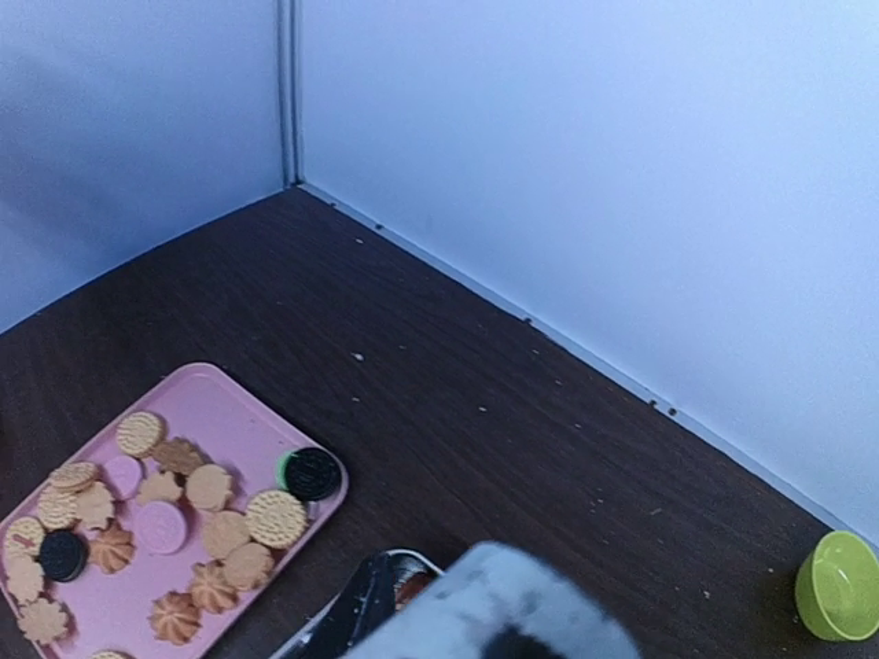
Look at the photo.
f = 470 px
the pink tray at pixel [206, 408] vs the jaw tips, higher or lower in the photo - higher
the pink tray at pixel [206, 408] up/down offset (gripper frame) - down: 5.7 in
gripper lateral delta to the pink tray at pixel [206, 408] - left: 9.1 in
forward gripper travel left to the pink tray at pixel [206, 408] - 10.7 in
